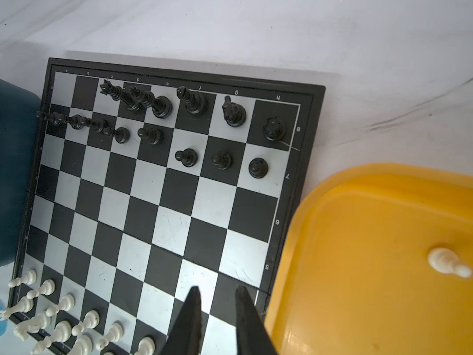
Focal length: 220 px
Does a rightward nudge carry the white pawn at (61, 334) toward the centre or away from the centre of the image? toward the centre
If the robot turned its wrist camera as little as possible so that the yellow bin at (369, 315) ended up dead centre, would it turn left or right? right
Should the camera swing left or right to bring the board at (137, 226) toward the centre of the view? left
If the image is split into two equal columns numbered 0 and 1 from the left, which holds the board at (137, 226), column 1 or column 0? column 0
Which way, left or right, should the robot turn its wrist to bring the yellow bin at (369, 315) to the middle of the picture? right
